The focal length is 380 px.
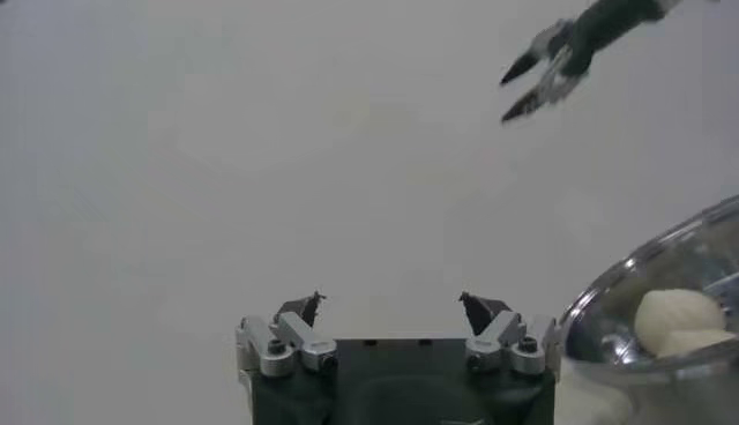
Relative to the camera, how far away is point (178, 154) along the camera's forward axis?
721mm

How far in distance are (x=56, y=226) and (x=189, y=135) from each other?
0.993ft

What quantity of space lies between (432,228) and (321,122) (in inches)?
11.23

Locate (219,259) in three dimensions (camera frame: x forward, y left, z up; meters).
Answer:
(0.698, 0.279, -0.083)

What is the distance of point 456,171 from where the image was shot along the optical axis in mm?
690

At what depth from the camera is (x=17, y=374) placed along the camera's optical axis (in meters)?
0.689

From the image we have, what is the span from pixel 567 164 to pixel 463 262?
0.257 metres

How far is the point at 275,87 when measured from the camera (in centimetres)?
72.8

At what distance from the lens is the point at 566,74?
16.08 inches

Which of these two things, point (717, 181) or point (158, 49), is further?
point (158, 49)

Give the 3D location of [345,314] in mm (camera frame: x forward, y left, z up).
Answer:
(673, 45, -178)

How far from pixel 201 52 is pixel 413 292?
0.614 metres

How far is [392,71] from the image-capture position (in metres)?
0.723

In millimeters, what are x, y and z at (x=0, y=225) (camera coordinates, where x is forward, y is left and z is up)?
(706, 695, -22)

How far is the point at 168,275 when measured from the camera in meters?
0.699

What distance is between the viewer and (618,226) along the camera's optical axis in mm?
651

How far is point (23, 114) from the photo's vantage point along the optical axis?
0.725 metres

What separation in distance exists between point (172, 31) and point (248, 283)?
1.692ft

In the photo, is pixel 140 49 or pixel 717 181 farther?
pixel 140 49

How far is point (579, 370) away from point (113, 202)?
78.7 centimetres
